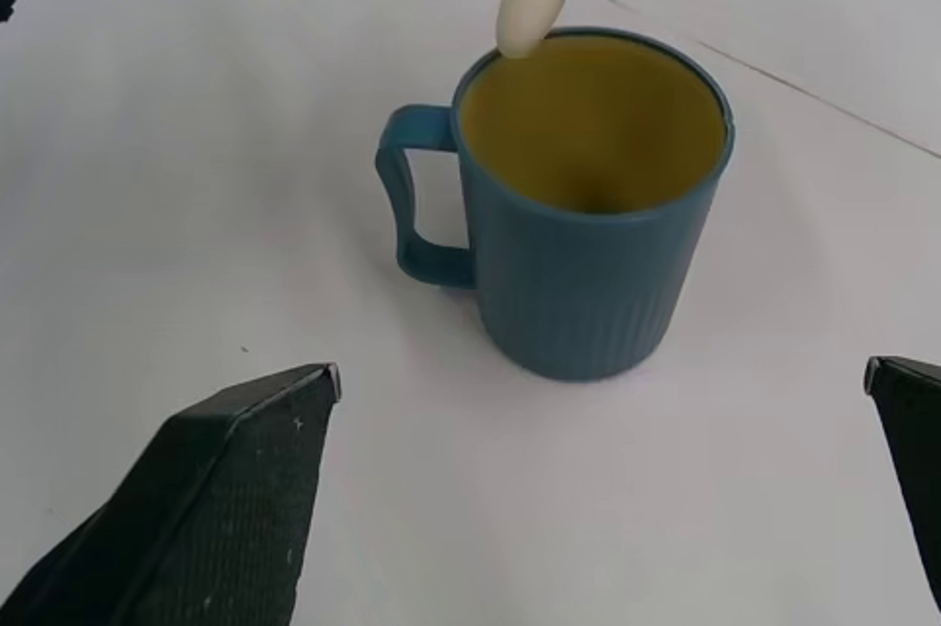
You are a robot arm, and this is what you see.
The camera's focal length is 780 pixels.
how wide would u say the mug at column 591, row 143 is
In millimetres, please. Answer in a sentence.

The width across the mug at column 591, row 143 works out to 95 mm.

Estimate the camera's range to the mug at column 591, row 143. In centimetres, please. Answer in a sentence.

The distance between the lens and the mug at column 591, row 143 is 24.2 cm.

